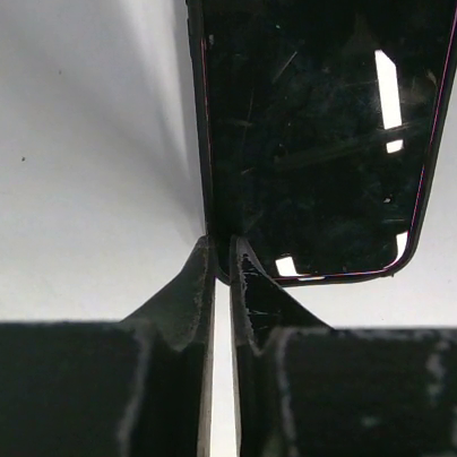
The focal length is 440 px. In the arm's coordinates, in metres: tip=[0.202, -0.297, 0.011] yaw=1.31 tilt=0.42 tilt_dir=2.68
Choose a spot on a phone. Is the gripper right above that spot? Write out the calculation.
Phone: pixel (328, 24)
Spot straight below the gripper: (223, 237)
Gap right in the image ≈ 0.029 m
Gap up in the image ≈ 0.071 m
Image right, in the arm's axes = (cos(yaw), sin(yaw)) = (cos(1.31), sin(1.31)) = (0.258, 0.966)
Image up, in the arm's axes = (-sin(yaw), cos(yaw)) = (-0.966, 0.258)
Move = gap right × image right + gap up × image up = 0.029 × (0.258, 0.966) + 0.071 × (-0.966, 0.258) = (-0.061, 0.046) m
New position = tip + move = (0.202, -0.297) + (-0.061, 0.046) = (0.141, -0.251) m
Distance to move = √((-0.061)² + 0.046²) = 0.076 m
Lined up (within 0.02 m)? 0.076 ≥ 0.02, so no
